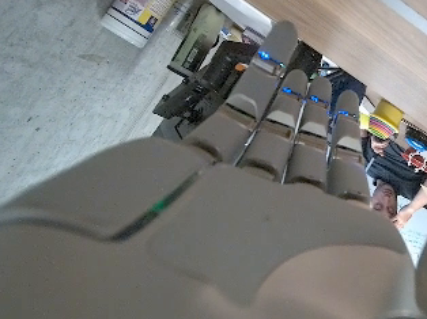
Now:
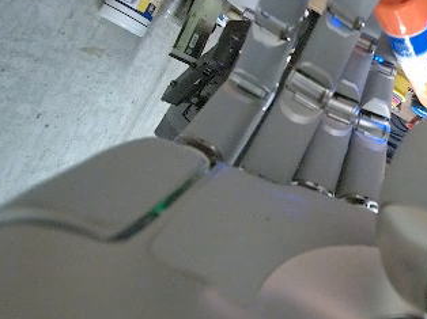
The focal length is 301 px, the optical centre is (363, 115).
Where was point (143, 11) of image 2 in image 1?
[144, 23]
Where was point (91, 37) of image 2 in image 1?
[91, 45]
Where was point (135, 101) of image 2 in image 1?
[133, 107]
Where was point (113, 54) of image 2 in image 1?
[113, 62]
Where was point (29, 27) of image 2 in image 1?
[26, 33]
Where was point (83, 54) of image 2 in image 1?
[81, 61]
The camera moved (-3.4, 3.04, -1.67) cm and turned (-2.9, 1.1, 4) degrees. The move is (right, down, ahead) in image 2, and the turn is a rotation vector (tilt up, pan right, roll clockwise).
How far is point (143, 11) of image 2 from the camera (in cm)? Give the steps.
Same point in image 1: (144, 23)
Lens distortion: small, but non-square pixels can throw off triangulation
Depth by eye: about 82.6 cm
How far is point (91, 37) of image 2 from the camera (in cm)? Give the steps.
Same point in image 1: (91, 45)
Lens distortion: small, but non-square pixels can throw off triangulation
Depth by eye: about 82.8 cm
